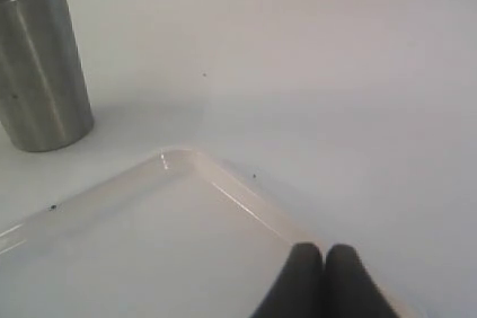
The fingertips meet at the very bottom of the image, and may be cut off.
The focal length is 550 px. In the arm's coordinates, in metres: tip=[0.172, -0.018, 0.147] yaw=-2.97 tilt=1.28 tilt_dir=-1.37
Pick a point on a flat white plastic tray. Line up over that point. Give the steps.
Flat white plastic tray: pixel (81, 256)
Spot straight below the gripper: below the picture
Error right in the picture ≈ -0.152 m
Error up in the picture ≈ 0.158 m
Picture right, in the arm's axes = (cos(yaw), sin(yaw)) = (cos(-2.97), sin(-2.97)) = (-0.985, -0.171)
Picture up, in the arm's axes = (-sin(yaw), cos(yaw)) = (0.171, -0.985)
Move = error right * picture right + error up * picture up = -0.152 * (-0.985, -0.171) + 0.158 * (0.171, -0.985) = (0.177, -0.130) m
New position = tip + move = (0.172, -0.018) + (0.177, -0.130) = (0.349, -0.148) m
Length of the move = sqrt(0.177^2 + (-0.130)^2) = 0.220 m
Already lined up (within 0.02 m)? 0.220 >= 0.02, so no
